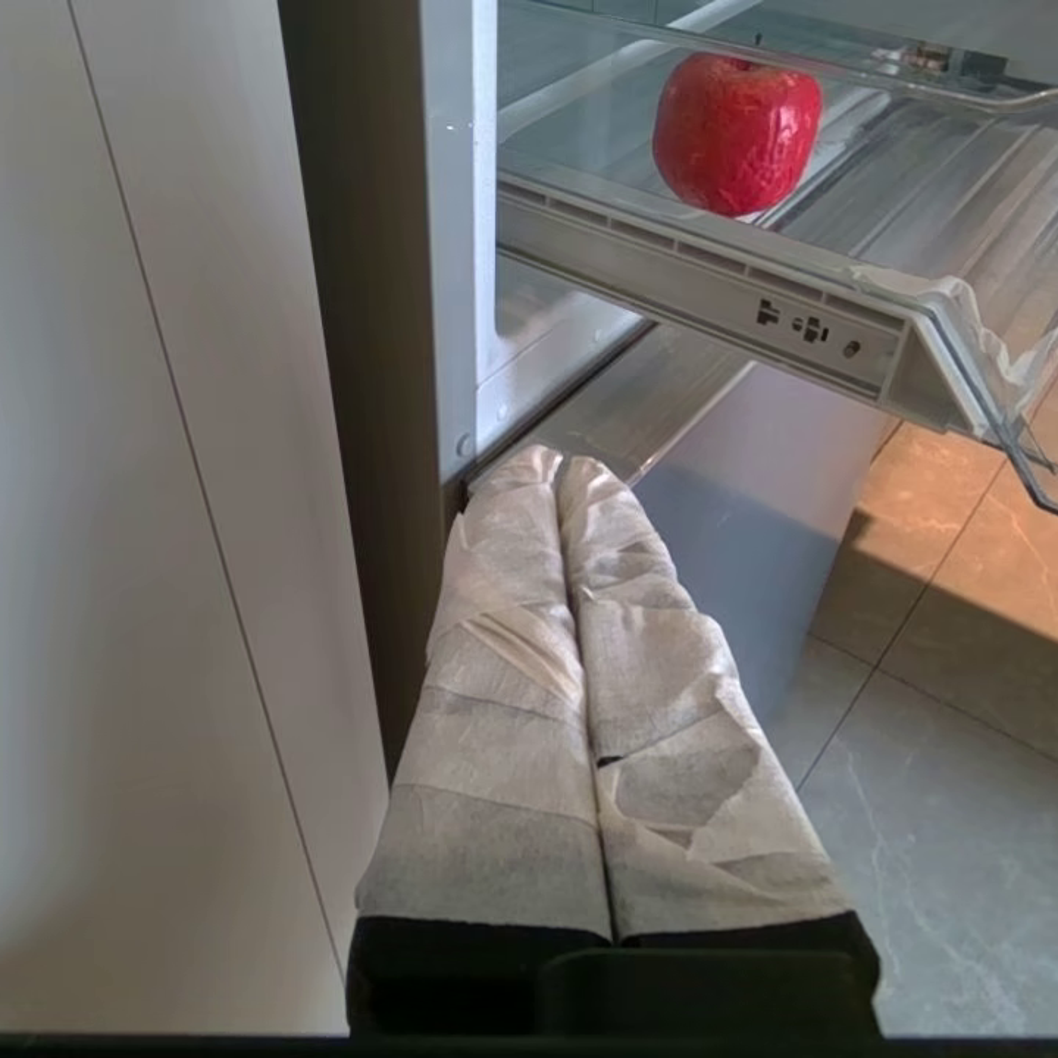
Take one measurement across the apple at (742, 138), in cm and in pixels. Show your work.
Physical span ≈ 7.3 cm
Opposite edges: (656, 119), (808, 154)
Apparent span = sqrt((808 - 656)^2 + (154 - 119)^2) = 156 px
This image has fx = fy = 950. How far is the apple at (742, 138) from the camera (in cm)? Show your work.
Depth = focal length * physical span / apparent span = 950 * 7.3 / 156 = 44.5 cm
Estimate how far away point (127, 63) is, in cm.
22.4
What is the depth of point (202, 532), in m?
0.318
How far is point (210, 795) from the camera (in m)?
0.398
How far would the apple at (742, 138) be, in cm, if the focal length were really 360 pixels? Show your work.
Depth = focal length * physical span / apparent span = 360 * 7.3 / 156 = 16.8 cm
